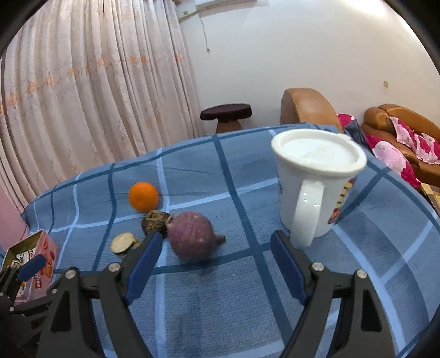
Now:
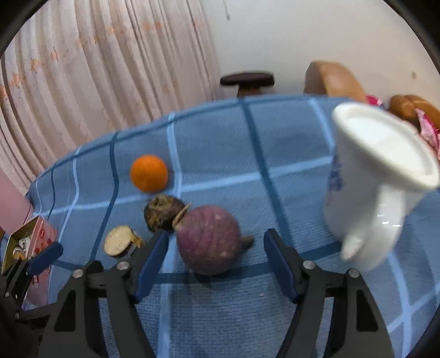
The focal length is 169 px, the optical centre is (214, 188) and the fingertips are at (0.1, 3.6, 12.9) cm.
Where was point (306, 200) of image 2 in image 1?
[267, 208]
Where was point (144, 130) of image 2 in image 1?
[137, 162]
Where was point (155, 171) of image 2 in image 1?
[149, 194]
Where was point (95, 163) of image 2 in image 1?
[95, 188]
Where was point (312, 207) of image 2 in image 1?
[272, 212]
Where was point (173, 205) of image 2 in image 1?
[164, 217]
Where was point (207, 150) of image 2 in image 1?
[188, 177]
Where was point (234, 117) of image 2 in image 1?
[209, 150]
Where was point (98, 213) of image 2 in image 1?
[99, 230]
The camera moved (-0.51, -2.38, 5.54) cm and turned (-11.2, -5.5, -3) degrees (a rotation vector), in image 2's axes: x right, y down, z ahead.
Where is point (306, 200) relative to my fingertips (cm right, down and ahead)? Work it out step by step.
In image 1: (267, 208)
Lens distortion: too large to triangulate
Estimated depth ≈ 15.4 cm
Right of the camera ≈ 9.4 cm
Down from the camera ≈ 1.2 cm
Offset = (right, down, depth) - fingertips = (9.4, 1.2, 15.4) - (0.1, 3.6, 12.9) = (9.3, -2.4, 2.5) cm
Would closing now pinch that exact spot? no
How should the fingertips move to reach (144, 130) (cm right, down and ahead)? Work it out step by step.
In image 1: (137, 162)
Lens distortion: large, but it mostly cancels out here
Without the rotation = (137, 162) rotated by (11.2, 5.5, 3) degrees = (155, 125)
Disparity in x = 155 - 144 = 11 px
Pixels from centre = 155 - 214 = -59 px
Depth = (focal length * move right - pixels from centre * move ahead) / disparity = (169 * (-0.51) - (-59) * 5.54) / 11 = (-86.19 - (-326.86)) / 11 = 240.67 / 11 = 21.9 cm
Right of the camera ≈ -10.2 cm
Down from the camera ≈ -8.4 cm
Offset = (right, down, depth) - fingertips = (-10.2, -8.4, 21.9) - (0.1, 3.6, 12.9) = (-10.3, -12.0, 9.0) cm
Would closing now pinch that exact spot? no
